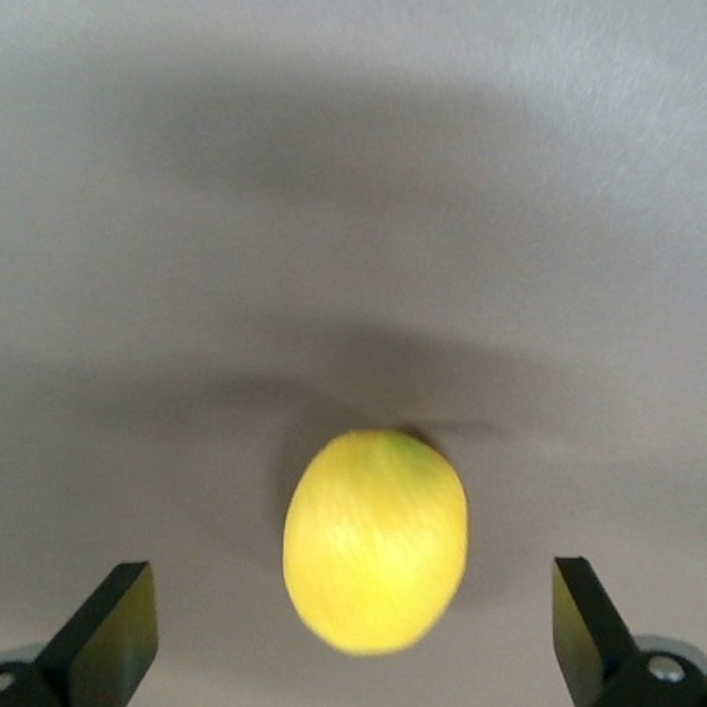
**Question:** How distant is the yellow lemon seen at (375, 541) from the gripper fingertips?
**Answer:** 3.2 centimeters

